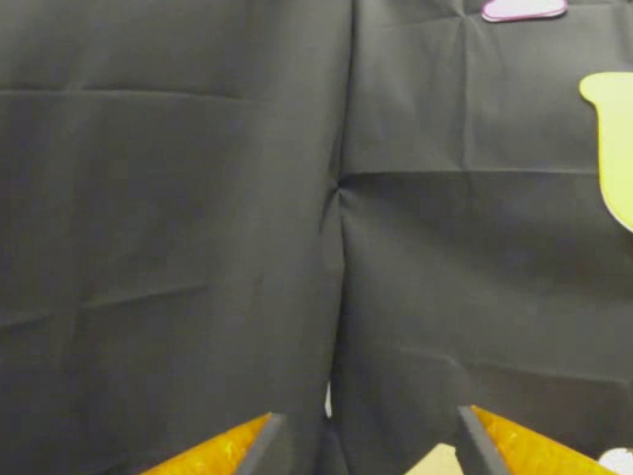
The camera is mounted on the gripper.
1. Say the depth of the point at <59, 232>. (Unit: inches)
Approximately 19.9 in
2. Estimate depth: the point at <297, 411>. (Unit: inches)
Approximately 29.4 in
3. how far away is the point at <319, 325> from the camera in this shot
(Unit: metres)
Approximately 0.784 m
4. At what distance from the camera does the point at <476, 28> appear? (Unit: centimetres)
Approximately 62.1 cm
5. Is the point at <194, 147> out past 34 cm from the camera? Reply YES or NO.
YES
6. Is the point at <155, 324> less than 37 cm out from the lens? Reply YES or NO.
NO
